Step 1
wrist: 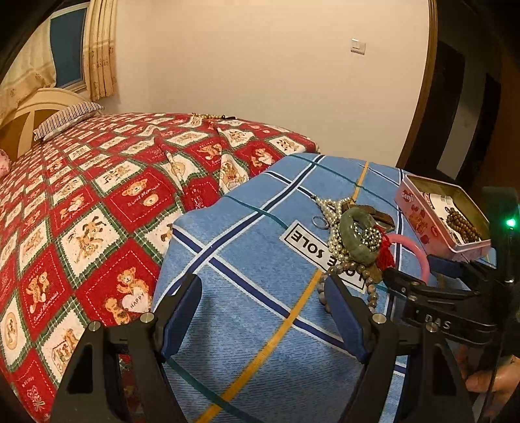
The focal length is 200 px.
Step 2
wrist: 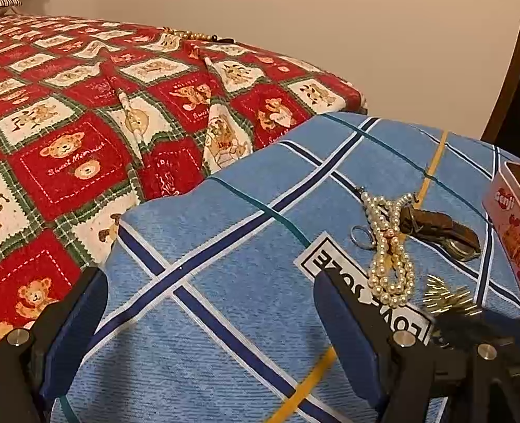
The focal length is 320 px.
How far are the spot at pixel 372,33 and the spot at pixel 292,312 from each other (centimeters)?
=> 130.1 cm.
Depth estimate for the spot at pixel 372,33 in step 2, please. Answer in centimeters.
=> 110.9 cm.
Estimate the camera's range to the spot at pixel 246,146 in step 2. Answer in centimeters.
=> 28.8 cm.
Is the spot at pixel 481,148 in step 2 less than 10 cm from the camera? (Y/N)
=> N.
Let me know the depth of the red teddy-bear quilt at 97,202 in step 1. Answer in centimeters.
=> 20.8 cm.
